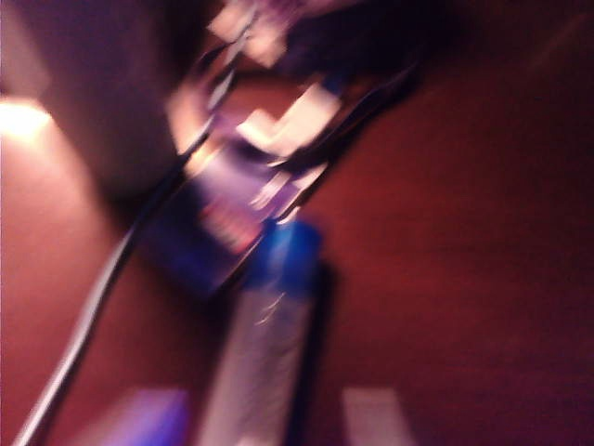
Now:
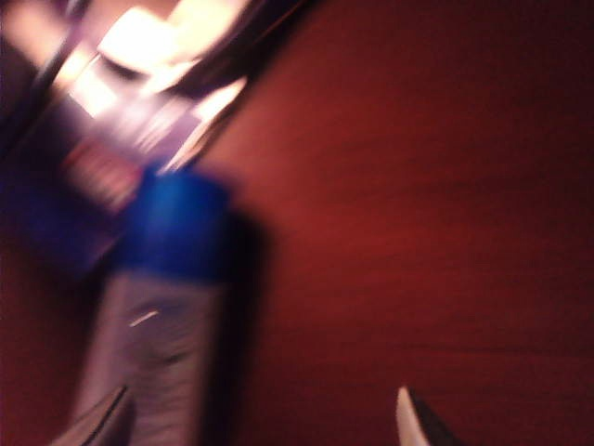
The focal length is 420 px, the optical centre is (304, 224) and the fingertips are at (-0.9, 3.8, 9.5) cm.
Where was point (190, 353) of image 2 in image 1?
[293, 349]
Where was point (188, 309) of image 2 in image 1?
[293, 317]
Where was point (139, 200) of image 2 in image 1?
[264, 239]
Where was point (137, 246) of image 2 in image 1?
[263, 271]
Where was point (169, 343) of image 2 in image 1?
[281, 340]
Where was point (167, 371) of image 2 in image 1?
[279, 360]
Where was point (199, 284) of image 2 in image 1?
[299, 301]
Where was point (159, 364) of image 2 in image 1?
[275, 355]
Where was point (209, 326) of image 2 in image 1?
[304, 332]
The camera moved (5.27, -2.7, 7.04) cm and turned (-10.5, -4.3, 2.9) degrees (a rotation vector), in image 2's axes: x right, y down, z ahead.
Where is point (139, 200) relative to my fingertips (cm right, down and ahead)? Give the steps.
Match in image 1: (264, 239)
Lens distortion: small
With the camera's turn undone = (264, 239) rotated by (10.5, 4.3, -2.9) degrees = (294, 163)
Parallax in x = 294 − 139 = 155 px
Pixels from centre = 294 − 304 = -10 px
Depth = (focal length × move right − pixels from centre × move ahead) / parallax = (420 × 5.27 − (-10) × 7.04) / 155 = (2213.4 − (-70.4)) / 155 = 2283.8 / 155 = 14.7 cm
Right of the camera = (x − centre x) × depth / focal length = (139 − 304) × 14.7 / 420 = -5.8 cm
Down from the camera = (y − centre y) × depth / focal length = (200 − 224) × 14.7 / 420 = -0.8 cm
From the fingertips = (right, down, depth) − fingertips = (-5.8, -0.8, 14.7) − (-0.9, 3.8, 9.5) = (-4.9, -4.6, 5.2) cm
Would closing now pinch that exact spot? no
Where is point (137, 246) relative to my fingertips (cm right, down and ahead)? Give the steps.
Match in image 1: (263, 271)
Lens distortion: small
With the camera's turn undone = (263, 271) rotated by (10.5, 4.3, -2.9) degrees = (295, 195)
Parallax in x = 295 − 137 = 158 px
Pixels from centre = 295 − 304 = -9 px
Depth = (focal length × move right − pixels from centre × move ahead) / parallax = (420 × 5.27 − (-9) × 7.04) / 158 = (2213.4 − (-63.36)) / 158 = 2276.76 / 158 = 14.4 cm
Right of the camera = (x − centre x) × depth / focal length = (137 − 304) × 14.4 / 420 = -5.7 cm
Down from the camera = (y − centre y) × depth / focal length = (246 − 224) × 14.4 / 420 = 0.8 cm
From the fingertips = (right, down, depth) − fingertips = (-5.7, 0.8, 14.4) − (-0.9, 3.8, 9.5) = (-4.8, -3.0, 4.9) cm
Would closing now pinch that exact spot? no
